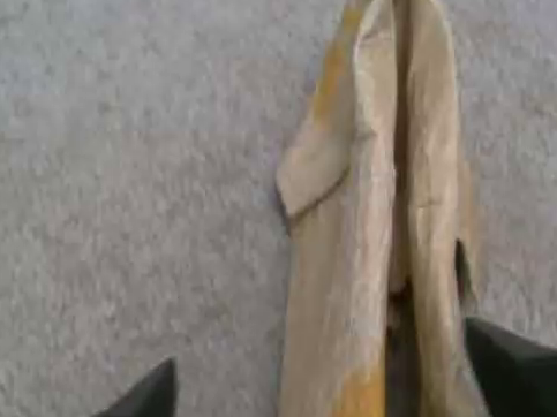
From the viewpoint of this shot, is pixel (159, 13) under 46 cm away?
Yes.
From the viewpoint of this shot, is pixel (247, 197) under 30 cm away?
Yes.
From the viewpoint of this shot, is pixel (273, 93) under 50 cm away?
Yes.
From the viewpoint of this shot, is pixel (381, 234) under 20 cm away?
Yes.
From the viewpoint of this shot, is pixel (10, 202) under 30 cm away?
Yes.
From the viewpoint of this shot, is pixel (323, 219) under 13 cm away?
No.
